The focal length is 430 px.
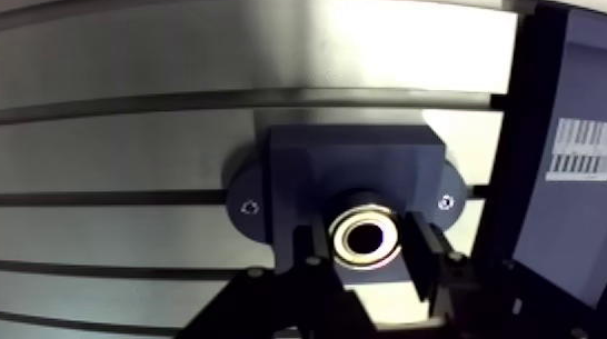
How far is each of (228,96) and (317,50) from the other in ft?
0.151

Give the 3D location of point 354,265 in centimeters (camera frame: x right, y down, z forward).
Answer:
(2.2, 4.1, 17.9)

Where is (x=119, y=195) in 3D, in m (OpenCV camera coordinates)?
(-0.098, 0.013, 0.212)

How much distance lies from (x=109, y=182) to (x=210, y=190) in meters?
0.053

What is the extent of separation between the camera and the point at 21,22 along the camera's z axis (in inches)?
6.60

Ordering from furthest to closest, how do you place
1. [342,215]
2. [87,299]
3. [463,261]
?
[87,299] > [342,215] > [463,261]

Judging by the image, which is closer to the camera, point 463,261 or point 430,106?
point 463,261

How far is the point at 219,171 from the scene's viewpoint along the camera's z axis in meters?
0.202

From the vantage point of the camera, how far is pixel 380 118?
0.636 feet

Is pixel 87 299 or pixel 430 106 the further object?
pixel 87 299

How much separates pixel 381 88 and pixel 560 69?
0.082 meters

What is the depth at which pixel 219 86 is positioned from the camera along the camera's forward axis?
0.184m

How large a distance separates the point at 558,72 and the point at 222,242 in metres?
0.183

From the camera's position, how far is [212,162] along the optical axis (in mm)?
200

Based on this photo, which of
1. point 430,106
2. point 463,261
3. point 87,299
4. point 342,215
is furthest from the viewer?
point 87,299

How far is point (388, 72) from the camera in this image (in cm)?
18.4

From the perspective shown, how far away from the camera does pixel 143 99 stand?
0.625 ft

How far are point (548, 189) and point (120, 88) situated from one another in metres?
0.227

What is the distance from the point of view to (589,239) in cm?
22.8

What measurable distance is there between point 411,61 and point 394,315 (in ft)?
0.503

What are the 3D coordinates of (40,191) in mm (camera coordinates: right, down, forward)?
(-144, 11, 202)

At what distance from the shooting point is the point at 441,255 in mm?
137

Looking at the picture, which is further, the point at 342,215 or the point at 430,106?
the point at 430,106
